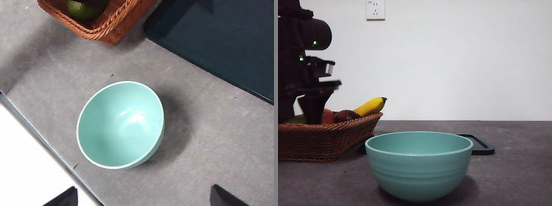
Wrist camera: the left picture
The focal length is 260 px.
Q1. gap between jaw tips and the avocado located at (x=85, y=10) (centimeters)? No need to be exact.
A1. ~43 centimeters.

